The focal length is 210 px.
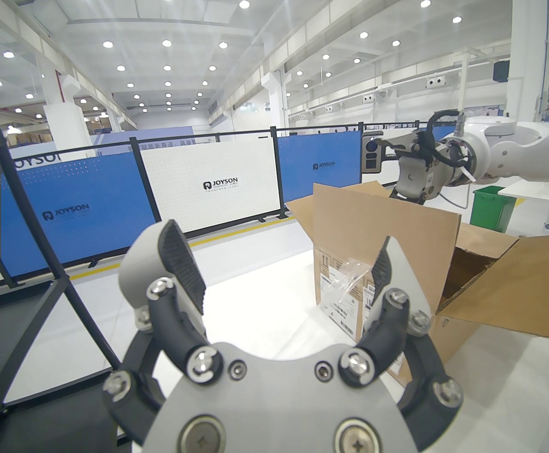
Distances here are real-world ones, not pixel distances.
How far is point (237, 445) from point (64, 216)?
2.632 m

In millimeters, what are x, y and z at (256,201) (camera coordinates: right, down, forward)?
(-293, -316, 2585)

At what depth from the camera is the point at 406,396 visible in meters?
0.064

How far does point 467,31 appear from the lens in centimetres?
401.3

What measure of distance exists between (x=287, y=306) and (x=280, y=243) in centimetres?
165.1

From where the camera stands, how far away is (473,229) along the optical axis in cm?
37.8

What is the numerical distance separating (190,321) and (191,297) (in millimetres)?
17

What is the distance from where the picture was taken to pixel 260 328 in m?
0.425

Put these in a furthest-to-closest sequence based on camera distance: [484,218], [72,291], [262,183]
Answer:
1. [262,183]
2. [484,218]
3. [72,291]

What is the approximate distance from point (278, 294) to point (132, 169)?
6.972 ft

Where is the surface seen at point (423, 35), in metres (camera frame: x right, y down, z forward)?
(3.602, -4.819, 4.670)

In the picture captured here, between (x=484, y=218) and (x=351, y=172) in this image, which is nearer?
(x=484, y=218)

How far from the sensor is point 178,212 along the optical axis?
2.227m

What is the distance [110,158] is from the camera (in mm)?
1823

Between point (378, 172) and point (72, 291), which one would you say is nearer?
point (378, 172)

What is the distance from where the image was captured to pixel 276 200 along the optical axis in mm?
2694

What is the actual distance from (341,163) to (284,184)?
0.937 metres

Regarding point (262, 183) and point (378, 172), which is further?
point (262, 183)

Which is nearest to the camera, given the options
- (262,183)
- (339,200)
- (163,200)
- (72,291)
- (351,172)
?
(339,200)

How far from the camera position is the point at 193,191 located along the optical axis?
87.53 inches

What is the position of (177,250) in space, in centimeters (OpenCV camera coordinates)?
(-4.8, 1.1, 9.4)

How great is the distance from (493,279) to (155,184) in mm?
2426

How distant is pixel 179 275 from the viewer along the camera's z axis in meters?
0.087
